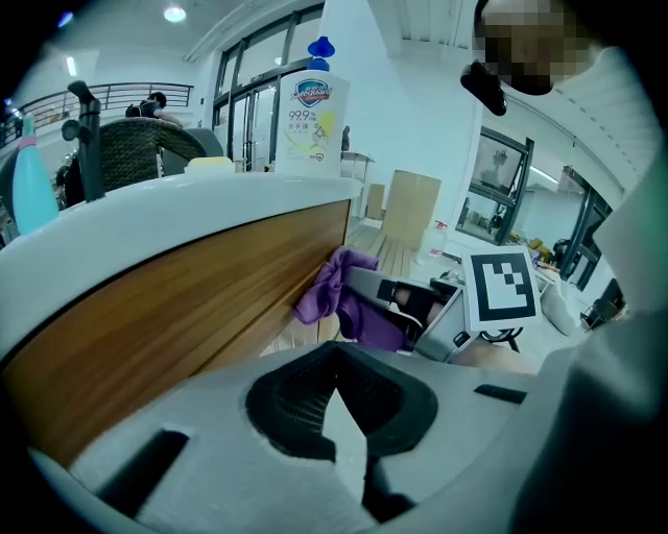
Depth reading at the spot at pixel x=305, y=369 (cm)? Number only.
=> 7.1
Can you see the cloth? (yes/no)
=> yes
